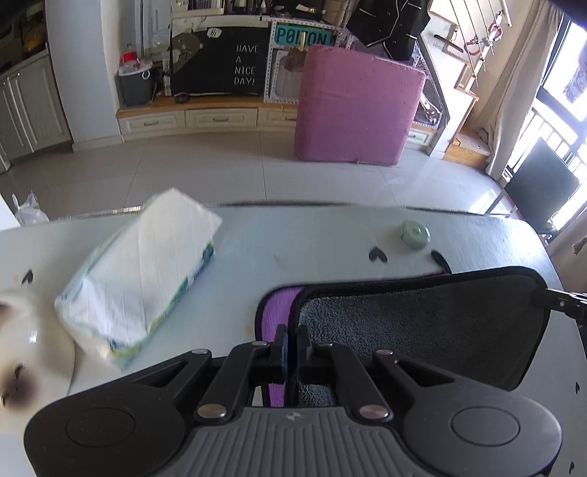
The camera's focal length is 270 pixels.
Prompt: What's the z-distance of the white tissue pack near (143, 272) from the camera? [millimeters]
Response: Roughly 225 millimeters

Prompt: please estimate depth for the small green round lid near (415, 233)
[millimeters]
Response: Roughly 377 millimeters

Prompt: Which object, the point at (215, 124) or the towel near (422, 323), has more distance to the camera?
Response: The point at (215, 124)

Prompt: how far is the point at (215, 124) from the point at (424, 99) in real life
[millimeters]
Response: Roughly 1492 millimeters

Prompt: The small green round lid near (415, 233) to the white tissue pack near (143, 272), how far? [millimeters]
Response: Roughly 358 millimeters

Prompt: The point at (90, 111) is how far from the camera? [millimeters]
Response: Roughly 1240 millimeters

Prompt: Tell me the distance between the camera and the point at (424, 99). [millimeters]
Response: Roughly 1533 millimeters

Prompt: Find out if the point at (483, 261) is farther than 230 millimeters from the camera
(yes/no)
Response: Yes

